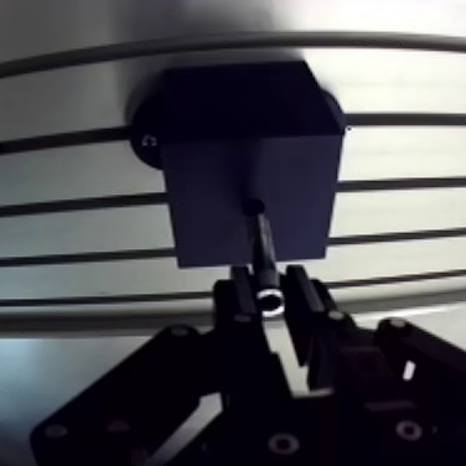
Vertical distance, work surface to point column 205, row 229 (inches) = 3
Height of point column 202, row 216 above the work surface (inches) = 3
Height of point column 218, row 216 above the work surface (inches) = 3
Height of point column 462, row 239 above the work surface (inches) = 0
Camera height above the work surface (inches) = 9
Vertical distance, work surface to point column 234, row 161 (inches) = 3
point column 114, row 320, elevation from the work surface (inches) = 0
